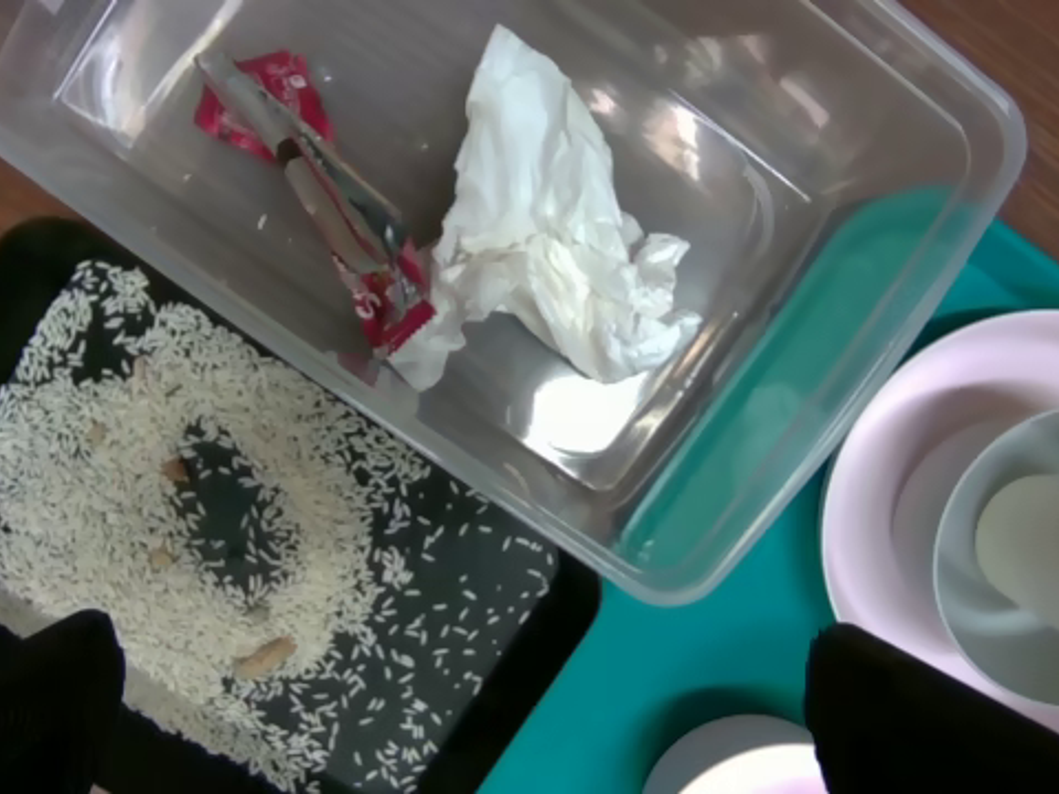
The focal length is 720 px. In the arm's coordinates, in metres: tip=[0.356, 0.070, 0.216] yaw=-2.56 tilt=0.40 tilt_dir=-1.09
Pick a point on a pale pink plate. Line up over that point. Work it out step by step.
Pale pink plate: at (1031, 362)
Spot straight below the gripper: (446, 448)
Gap right in the picture ≈ 0.255 m
Gap up in the picture ≈ 0.038 m
Picture right, in the arm's axes = (cos(yaw), sin(yaw)) = (cos(-2.56), sin(-2.56)) = (-0.836, -0.549)
Picture up, in the arm's axes = (-sin(yaw), cos(yaw)) = (0.549, -0.836)
Move = gap right × picture right + gap up × picture up = 0.255 × (-0.836, -0.549) + 0.038 × (0.549, -0.836) = (-0.192, -0.172) m
New position = tip + move = (0.356, 0.070) + (-0.192, -0.172) = (0.164, -0.102) m
Length of the move = √((-0.192)² + (-0.172)²) = 0.258 m
Already lined up (within 0.02 m)? 0.258 ≥ 0.02, so no
